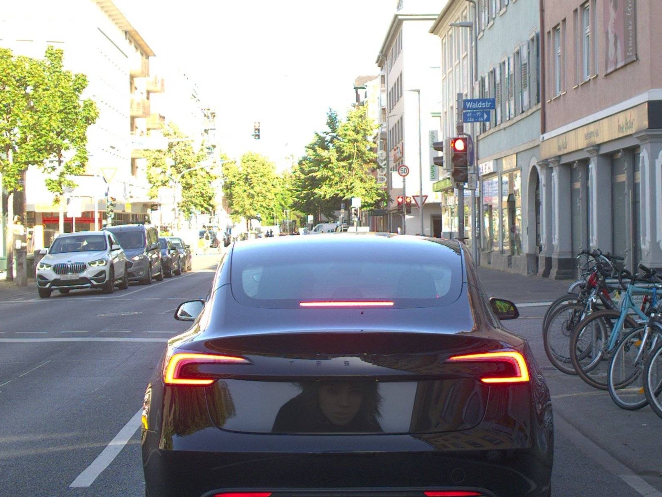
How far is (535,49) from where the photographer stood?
42561 mm

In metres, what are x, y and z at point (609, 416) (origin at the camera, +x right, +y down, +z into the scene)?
(2.16, 1.29, 11.00)

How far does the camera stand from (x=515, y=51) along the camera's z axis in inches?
1886

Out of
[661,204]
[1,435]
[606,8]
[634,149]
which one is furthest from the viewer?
[606,8]

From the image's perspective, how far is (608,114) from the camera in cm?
3211

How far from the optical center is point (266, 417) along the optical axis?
234 inches

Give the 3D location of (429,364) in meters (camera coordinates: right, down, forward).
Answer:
(0.40, 0.47, 5.80)

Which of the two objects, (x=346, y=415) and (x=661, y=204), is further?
(x=661, y=204)

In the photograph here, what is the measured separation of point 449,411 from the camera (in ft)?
18.6

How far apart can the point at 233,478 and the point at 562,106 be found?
33.8 metres

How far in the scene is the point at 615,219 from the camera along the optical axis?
1269 inches

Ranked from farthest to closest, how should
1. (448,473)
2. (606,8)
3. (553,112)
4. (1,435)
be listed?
1. (553,112)
2. (606,8)
3. (1,435)
4. (448,473)

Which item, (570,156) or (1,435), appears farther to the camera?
(570,156)

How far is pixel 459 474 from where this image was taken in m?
5.66

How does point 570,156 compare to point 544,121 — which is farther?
point 544,121

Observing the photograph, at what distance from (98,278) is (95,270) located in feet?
0.78

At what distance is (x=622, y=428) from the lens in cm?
1042

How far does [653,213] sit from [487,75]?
96.2 ft

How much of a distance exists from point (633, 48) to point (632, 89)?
2.96ft

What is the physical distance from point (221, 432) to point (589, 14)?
100ft

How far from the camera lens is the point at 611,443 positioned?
32.2ft

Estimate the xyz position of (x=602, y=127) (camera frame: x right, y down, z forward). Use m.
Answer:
(6.28, -2.77, 32.71)

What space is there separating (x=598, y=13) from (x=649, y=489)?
27.3 meters
